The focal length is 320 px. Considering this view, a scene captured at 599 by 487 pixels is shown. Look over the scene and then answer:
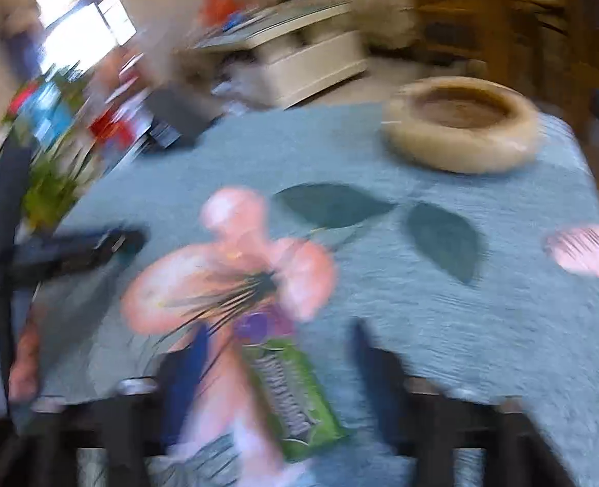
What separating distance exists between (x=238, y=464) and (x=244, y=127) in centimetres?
34.9

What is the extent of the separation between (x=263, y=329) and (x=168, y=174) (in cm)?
26.1

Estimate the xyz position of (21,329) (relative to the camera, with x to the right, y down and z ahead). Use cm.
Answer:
(-21.9, 7.0, 17.1)

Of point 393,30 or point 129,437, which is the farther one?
point 393,30

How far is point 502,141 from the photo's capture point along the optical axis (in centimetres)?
18.2

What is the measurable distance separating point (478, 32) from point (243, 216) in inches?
33.27

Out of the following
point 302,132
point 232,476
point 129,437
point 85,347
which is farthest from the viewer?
point 302,132

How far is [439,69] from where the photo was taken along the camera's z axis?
1.36 meters

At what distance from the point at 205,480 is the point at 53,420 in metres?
0.10

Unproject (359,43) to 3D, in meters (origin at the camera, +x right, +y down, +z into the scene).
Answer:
(0.341, -1.073, 1.435)

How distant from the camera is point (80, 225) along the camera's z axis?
1.186 ft

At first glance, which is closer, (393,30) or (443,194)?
(443,194)

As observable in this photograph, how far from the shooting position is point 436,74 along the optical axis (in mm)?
1312

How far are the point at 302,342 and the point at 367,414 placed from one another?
0.05 meters

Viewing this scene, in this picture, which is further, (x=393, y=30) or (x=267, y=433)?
(x=393, y=30)

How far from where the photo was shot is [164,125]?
35.5 cm

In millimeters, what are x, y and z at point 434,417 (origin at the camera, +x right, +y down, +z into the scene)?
(36, 45, 67)

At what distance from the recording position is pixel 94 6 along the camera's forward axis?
2.26 meters

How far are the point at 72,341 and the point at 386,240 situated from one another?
272 millimetres

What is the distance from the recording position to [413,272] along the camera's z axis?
6.79 inches

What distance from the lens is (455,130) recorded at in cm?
19.5

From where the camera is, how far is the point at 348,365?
14.9 cm

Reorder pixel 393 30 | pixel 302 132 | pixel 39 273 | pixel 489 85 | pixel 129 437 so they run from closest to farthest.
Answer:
pixel 129 437 → pixel 39 273 → pixel 489 85 → pixel 302 132 → pixel 393 30
